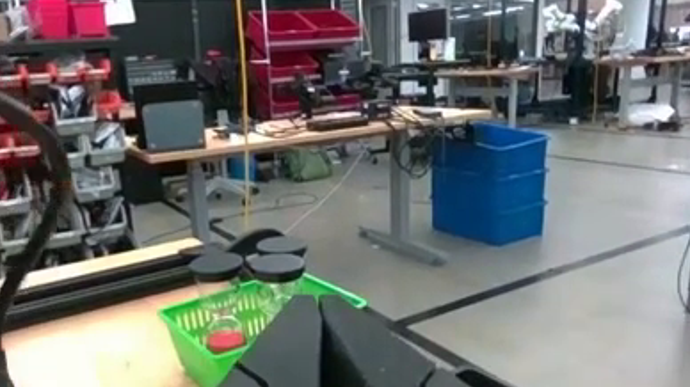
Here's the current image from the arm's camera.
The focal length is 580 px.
1. From this vantage point, how far off is point 328,125 (metres)? Digits only.
2.74
2. does point 176,6 sit closer to the lens than point 249,137 does
Reply YES or NO.
NO
3. What's the front-to-back distance from point 418,205 to point 674,102, relative to the camera (metres)? Digits only.
2.00
4. How much distance separates the camera from point 351,231 (metres)? Digits only.
3.58
5. How much distance separates the camera from point 388,251 (metres)? Digits only.
3.25
6. What distance separates point 249,137 from point 388,251 (metres)? Digits only.
1.18
